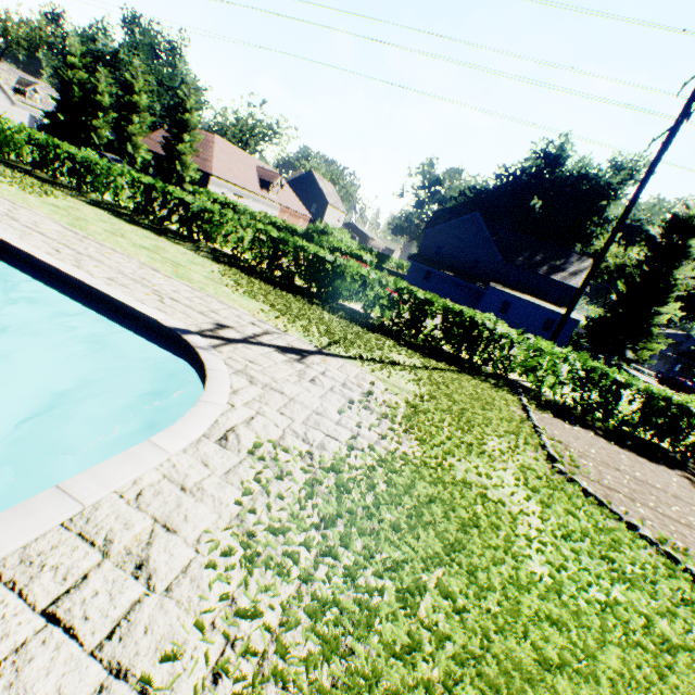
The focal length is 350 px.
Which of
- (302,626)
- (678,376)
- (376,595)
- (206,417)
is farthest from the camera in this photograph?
(678,376)

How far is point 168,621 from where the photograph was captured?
217cm

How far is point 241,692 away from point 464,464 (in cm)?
429

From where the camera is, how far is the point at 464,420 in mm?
7062

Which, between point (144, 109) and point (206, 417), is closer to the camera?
point (206, 417)

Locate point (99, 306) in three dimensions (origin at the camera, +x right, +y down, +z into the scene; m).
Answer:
(-4.72, -0.77, 6.61)

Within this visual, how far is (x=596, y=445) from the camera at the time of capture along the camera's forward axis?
9062mm

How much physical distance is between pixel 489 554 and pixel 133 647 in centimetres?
330

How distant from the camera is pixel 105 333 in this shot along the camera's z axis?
6.68m

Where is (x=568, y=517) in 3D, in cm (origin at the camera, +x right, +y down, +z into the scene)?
(320, 246, 504)

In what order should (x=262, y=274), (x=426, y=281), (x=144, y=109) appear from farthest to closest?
1. (x=426, y=281)
2. (x=144, y=109)
3. (x=262, y=274)

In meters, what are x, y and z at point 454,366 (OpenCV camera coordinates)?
(3.47, 0.62, 11.27)

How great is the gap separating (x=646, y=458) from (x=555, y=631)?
9141 millimetres

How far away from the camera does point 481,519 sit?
4.29 meters

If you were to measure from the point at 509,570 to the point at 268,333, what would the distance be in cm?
598

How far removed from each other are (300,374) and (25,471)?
4.92 m

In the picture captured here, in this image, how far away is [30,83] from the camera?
184 ft

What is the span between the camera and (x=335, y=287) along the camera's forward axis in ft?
42.9

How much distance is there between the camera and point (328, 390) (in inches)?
242

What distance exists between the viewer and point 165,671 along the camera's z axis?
6.39 feet

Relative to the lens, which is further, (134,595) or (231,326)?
(231,326)

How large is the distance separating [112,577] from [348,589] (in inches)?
66.3

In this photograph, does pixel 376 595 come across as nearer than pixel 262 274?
Yes
